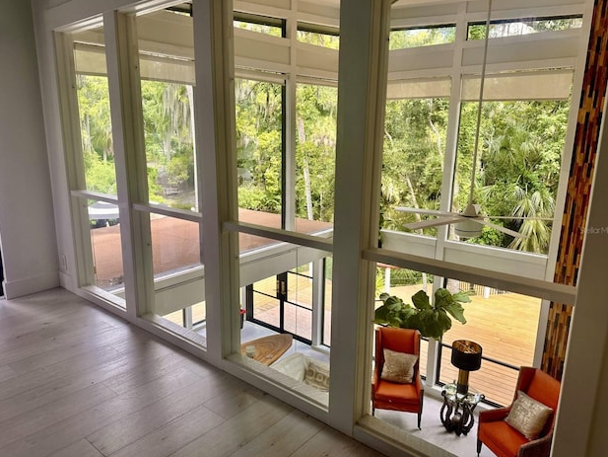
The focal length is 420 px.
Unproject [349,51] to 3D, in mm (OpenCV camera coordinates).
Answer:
(211, -822, 1957)

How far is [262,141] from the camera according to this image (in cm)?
557

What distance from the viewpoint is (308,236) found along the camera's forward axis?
2340mm

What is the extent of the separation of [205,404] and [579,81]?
217 inches

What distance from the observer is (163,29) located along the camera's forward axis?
3.74 m

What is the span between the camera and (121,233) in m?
3.52

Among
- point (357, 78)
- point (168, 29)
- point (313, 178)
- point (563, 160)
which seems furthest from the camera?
point (313, 178)

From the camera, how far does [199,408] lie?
8.25 feet

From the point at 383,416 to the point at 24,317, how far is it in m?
4.30

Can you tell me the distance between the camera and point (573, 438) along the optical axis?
159 cm

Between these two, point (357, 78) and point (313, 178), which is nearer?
point (357, 78)

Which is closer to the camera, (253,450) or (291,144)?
(253,450)

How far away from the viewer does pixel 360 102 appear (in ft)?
6.42

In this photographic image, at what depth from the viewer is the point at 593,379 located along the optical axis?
59.5 inches

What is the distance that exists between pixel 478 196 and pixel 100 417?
5.42 meters

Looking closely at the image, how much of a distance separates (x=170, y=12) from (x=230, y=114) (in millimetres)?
1541

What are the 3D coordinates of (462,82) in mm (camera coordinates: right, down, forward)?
(2274, -2090, 6029)

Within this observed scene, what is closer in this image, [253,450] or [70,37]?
[253,450]

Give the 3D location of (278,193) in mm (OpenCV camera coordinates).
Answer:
(-384, -515, 6269)

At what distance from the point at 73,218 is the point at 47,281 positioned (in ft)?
2.71

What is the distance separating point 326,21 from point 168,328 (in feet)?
12.5

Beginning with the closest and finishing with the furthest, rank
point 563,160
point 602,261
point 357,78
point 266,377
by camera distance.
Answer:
point 602,261 < point 357,78 < point 266,377 < point 563,160

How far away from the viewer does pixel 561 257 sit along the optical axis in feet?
18.0
